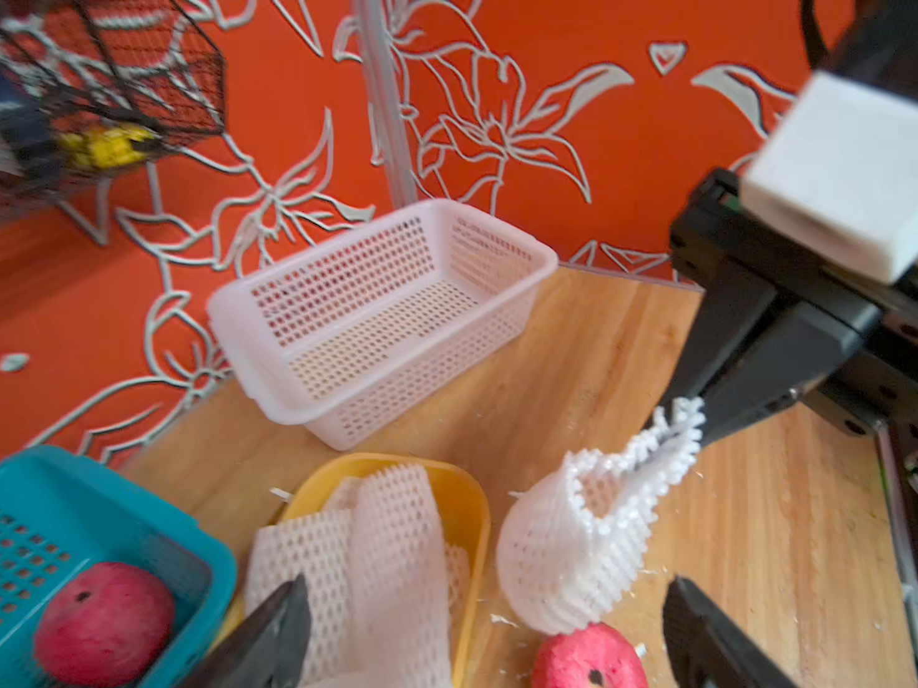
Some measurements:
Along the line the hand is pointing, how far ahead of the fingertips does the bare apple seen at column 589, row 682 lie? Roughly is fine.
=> 77 mm.
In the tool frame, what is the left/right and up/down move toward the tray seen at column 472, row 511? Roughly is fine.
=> Left 11 mm / down 170 mm.
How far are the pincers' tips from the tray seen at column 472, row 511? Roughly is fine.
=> 258 mm.
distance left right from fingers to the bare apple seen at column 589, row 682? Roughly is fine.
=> Right 60 mm.
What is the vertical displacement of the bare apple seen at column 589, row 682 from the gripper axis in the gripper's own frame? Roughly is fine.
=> Down 178 mm.
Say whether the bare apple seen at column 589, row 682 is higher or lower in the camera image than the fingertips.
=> Lower.
